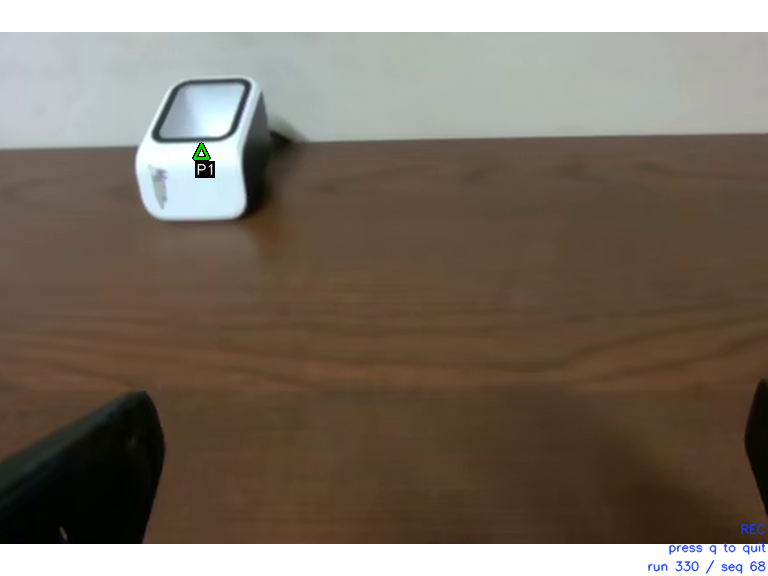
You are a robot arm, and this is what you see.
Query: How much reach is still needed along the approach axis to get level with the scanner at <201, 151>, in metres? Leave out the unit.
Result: 0.366
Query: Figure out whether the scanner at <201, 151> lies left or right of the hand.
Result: left
